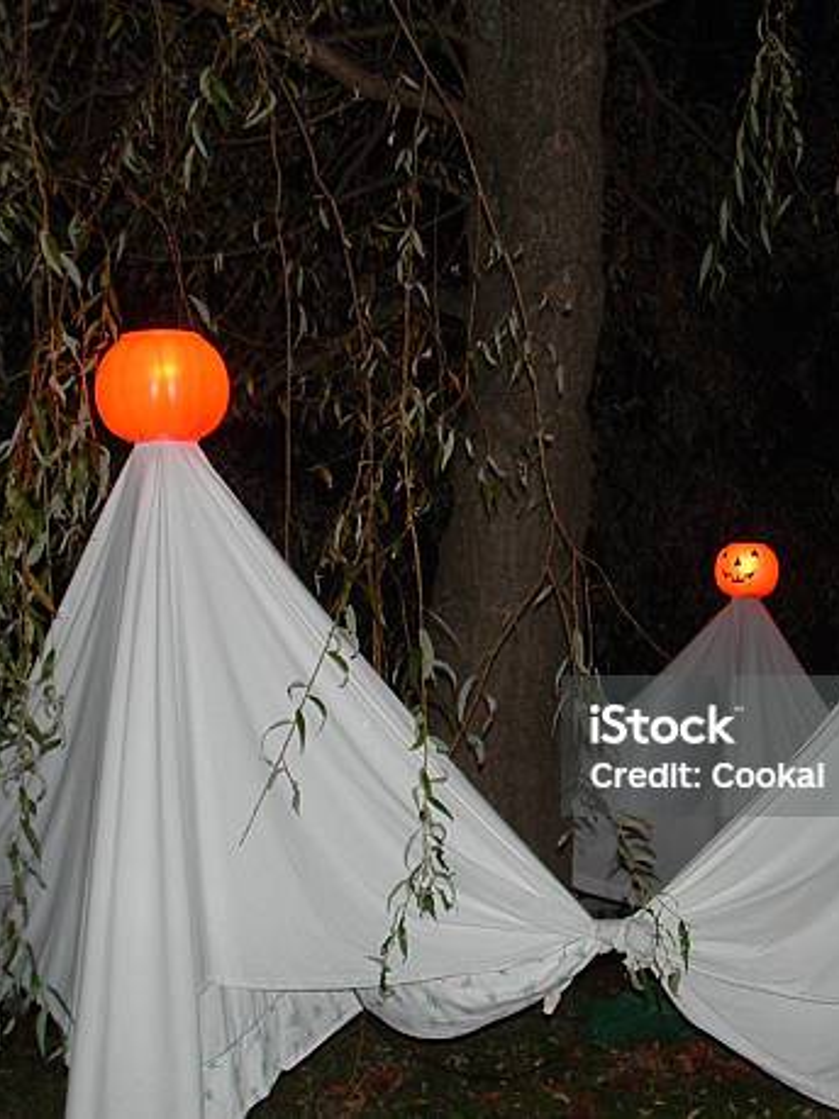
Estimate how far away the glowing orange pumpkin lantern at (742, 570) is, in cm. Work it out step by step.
Opposite edges: (712, 570), (779, 570)
True size ≈ 27.5 cm
Size in the image = 779 − 712 = 67 px
Focal length ≈ 1710 px
Depth = focal length × true size ÷ size in the image = 1710 × 27.5 ÷ 67 = 701.9 cm
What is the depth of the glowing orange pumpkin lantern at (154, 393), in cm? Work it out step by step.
Opposite edges: (93, 386), (231, 386)
True size ≈ 24.8 cm
Size in the image = 231 − 93 = 138 px
Depth = focal length × true size ÷ size in the image = 1710 × 24.8 ÷ 138 = 307.3 cm
